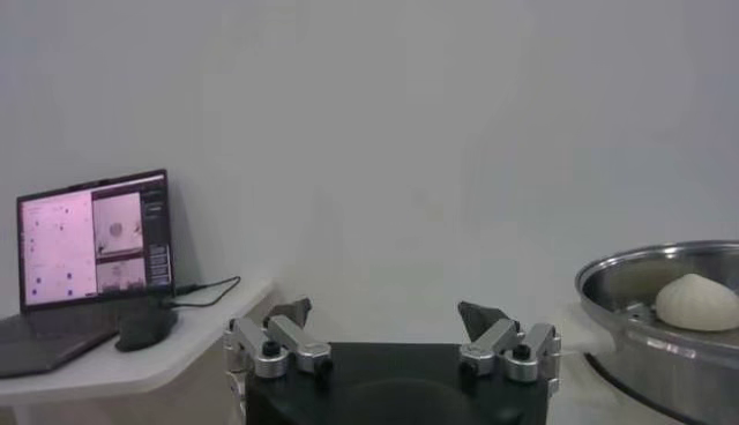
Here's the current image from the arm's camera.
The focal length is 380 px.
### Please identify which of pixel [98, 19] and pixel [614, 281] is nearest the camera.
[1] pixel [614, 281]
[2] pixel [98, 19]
[1] pixel [614, 281]

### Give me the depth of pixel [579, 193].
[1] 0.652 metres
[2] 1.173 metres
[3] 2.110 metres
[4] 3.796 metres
[1] 0.652 metres

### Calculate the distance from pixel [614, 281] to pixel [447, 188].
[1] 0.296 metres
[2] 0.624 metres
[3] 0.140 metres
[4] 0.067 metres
[1] 0.296 metres

